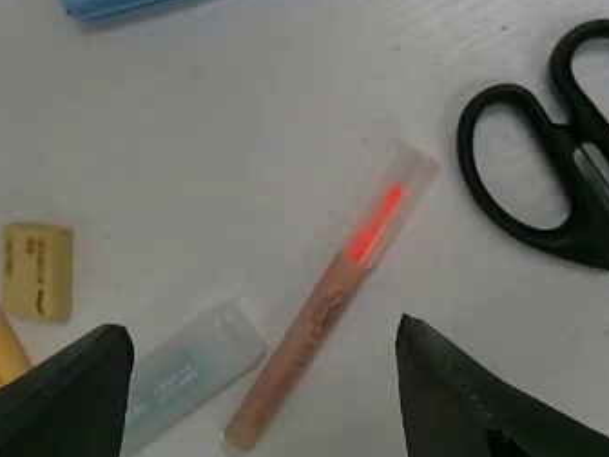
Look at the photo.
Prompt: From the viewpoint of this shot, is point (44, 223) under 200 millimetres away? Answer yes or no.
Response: No.

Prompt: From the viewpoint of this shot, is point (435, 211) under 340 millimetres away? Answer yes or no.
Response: Yes.

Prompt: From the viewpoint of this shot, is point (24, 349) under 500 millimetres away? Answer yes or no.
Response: Yes.

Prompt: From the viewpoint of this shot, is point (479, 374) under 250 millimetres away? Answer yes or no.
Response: Yes.

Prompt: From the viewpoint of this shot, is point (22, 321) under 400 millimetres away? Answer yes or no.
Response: Yes.

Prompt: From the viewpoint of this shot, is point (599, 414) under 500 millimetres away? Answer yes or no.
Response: Yes.

